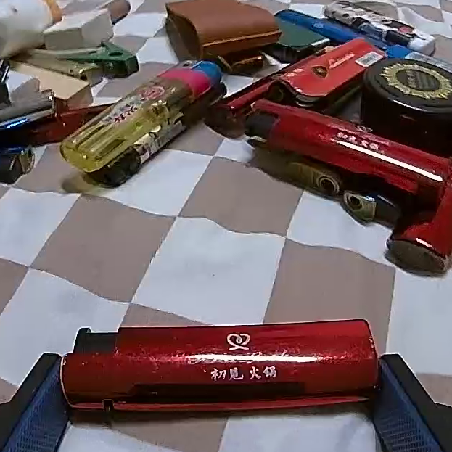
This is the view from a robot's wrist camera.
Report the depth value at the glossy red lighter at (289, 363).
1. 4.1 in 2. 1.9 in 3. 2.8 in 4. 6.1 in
1
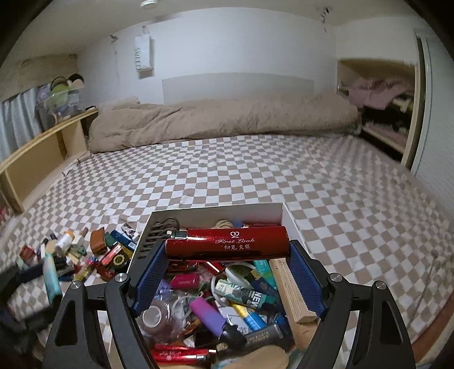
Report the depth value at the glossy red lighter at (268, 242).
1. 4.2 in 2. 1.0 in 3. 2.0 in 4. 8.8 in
1
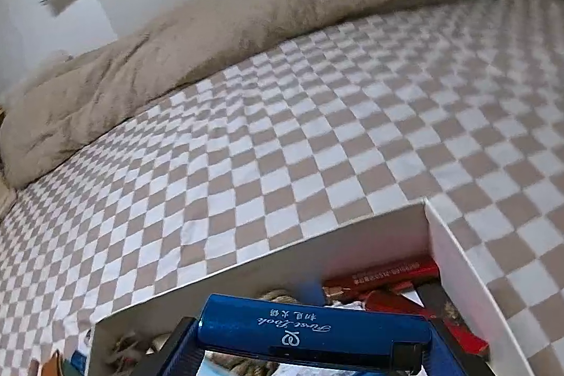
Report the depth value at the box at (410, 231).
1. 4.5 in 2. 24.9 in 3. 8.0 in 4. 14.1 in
3
